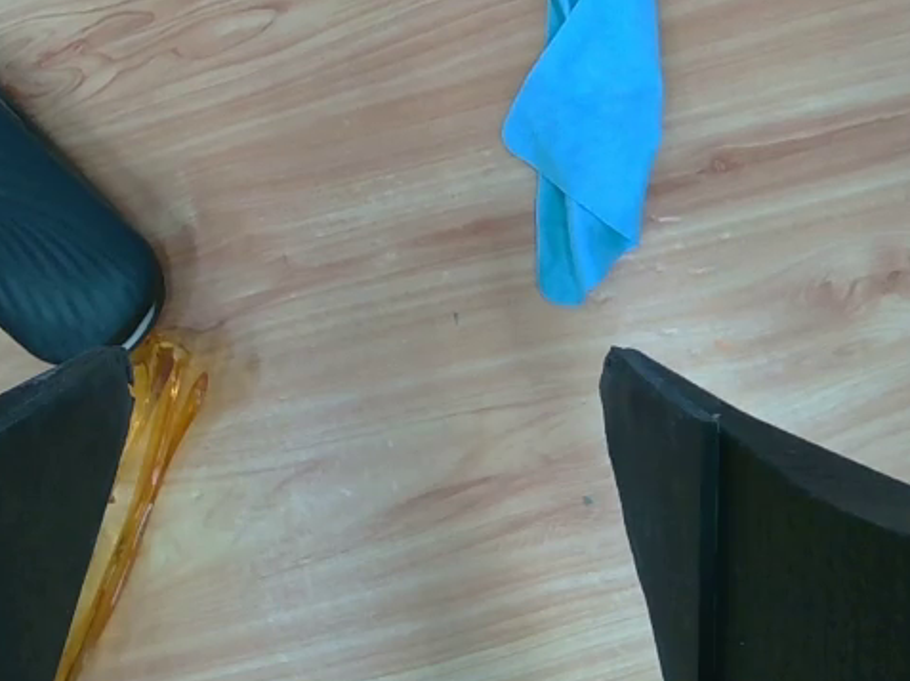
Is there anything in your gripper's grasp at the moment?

No, my fingers are open with nothing held between them.

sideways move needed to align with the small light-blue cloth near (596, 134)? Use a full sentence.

The arm's lateral step to align the jaws with the small light-blue cloth near (596, 134) is 0.076 m right.

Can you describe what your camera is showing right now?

I see a wood-grain surface with a folded blue cloth, a dark rounded object and a shiny amber item on it, with my two black gripper fingers in the foreground.

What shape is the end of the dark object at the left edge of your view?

It is blunt with rounded corners.

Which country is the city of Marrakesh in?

Morocco

